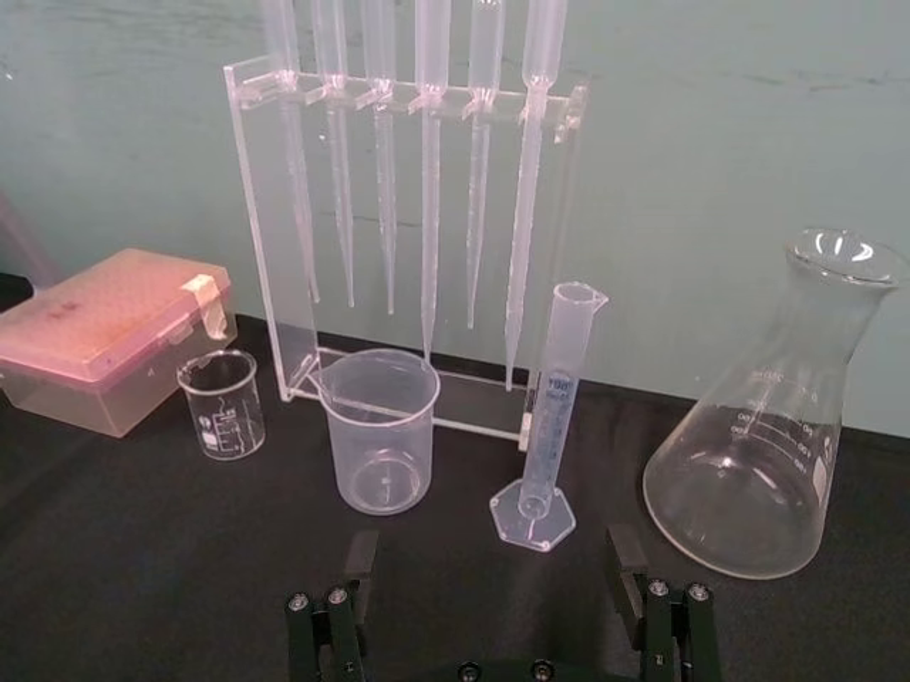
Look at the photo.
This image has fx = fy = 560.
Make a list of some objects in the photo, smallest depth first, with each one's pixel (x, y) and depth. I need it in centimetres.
- plastic pipette: [545, 26], 21.6 cm
- plastic pipette: [494, 41], 22.7 cm
- plastic pipette: [378, 26], 23.3 cm
- plastic pipette: [435, 90], 24.2 cm
- plastic pipette: [280, 34], 24.2 cm
- glass erlenmeyer flask: [742, 485], 25.3 cm
- clear acrylic pipette rack: [268, 105], 25.8 cm
- plastic pipette: [531, 512], 28.0 cm
- clear plastic beaker: [378, 404], 28.3 cm
- clear plastic beaker: [219, 387], 30.0 cm

